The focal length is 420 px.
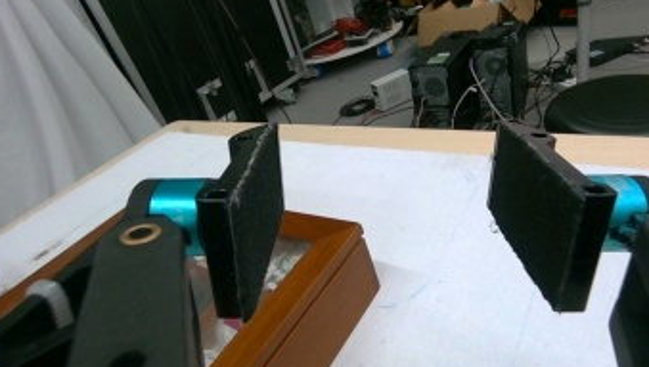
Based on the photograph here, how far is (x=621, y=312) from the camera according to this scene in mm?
73

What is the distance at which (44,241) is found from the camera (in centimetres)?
55.6

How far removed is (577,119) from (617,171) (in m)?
0.535

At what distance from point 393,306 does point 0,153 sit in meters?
1.838

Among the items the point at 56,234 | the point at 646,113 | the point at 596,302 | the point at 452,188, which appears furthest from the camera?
the point at 646,113

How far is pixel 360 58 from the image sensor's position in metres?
3.122

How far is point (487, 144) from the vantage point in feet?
1.452

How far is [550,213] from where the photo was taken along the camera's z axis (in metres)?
0.080

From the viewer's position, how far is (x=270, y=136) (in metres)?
0.106

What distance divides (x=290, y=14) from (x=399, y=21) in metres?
0.826

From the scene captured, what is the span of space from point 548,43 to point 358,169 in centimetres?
221.7

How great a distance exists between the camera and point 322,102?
2.610 meters

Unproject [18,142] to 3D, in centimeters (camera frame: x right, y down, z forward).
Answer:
(-116.8, -15.9, 166.9)

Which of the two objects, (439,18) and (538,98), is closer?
(538,98)

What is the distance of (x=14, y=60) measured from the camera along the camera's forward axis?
1.644m

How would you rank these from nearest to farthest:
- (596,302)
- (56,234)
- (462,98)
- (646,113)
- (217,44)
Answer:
(596,302) < (56,234) < (646,113) < (217,44) < (462,98)

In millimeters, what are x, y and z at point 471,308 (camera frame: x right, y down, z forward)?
(99, 84, 273)

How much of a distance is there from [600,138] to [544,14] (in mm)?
2437

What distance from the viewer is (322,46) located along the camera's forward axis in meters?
3.037

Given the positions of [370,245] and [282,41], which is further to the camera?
[282,41]

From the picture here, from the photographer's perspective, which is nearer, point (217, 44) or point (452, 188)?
point (452, 188)

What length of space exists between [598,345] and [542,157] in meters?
0.205

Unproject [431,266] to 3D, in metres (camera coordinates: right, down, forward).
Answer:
(0.082, 0.064, 0.314)
